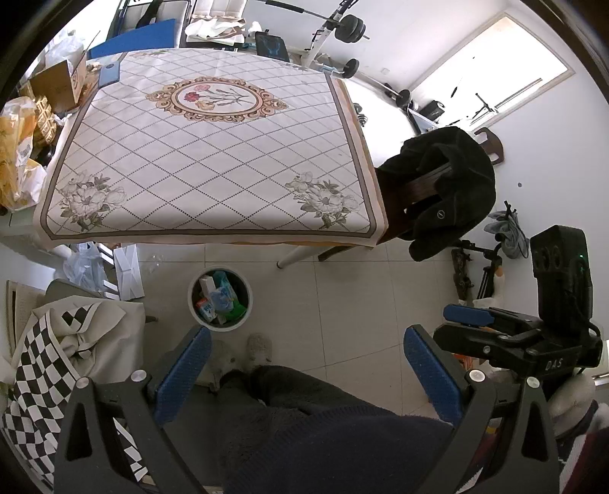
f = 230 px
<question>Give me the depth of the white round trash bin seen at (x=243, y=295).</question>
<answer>About 88.2 centimetres.</answer>
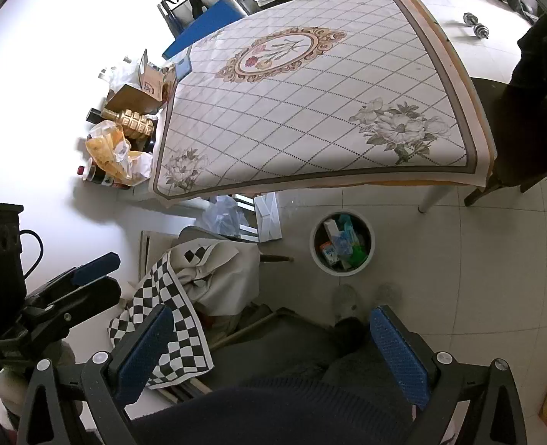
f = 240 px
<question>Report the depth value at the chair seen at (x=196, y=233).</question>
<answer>About 92.6 centimetres.</answer>
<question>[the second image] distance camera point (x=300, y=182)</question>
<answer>About 50.3 centimetres.</answer>
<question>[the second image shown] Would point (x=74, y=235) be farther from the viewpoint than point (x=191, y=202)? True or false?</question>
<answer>False.</answer>
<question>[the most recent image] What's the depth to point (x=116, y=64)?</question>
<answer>About 68.7 centimetres.</answer>
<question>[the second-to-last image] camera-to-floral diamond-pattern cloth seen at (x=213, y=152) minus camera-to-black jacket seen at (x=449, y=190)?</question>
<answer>About -43.8 centimetres.</answer>
